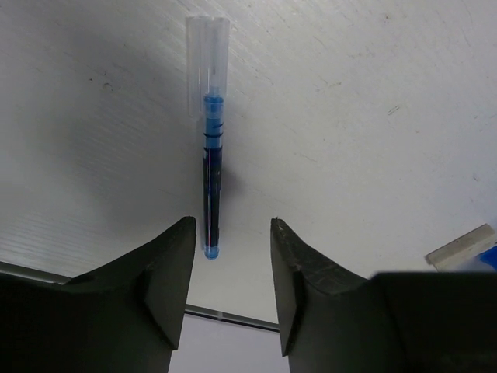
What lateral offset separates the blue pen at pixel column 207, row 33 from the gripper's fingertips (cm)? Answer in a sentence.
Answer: I'd say 0.9cm to the left.
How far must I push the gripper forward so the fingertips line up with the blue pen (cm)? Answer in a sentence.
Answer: That'd be 4.3cm.
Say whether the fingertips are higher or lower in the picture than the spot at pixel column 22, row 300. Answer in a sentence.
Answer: In the picture, the fingertips appear higher than the spot at pixel column 22, row 300.
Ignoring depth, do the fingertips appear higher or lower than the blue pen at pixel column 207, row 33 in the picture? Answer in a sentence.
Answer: The fingertips are lower in the picture.
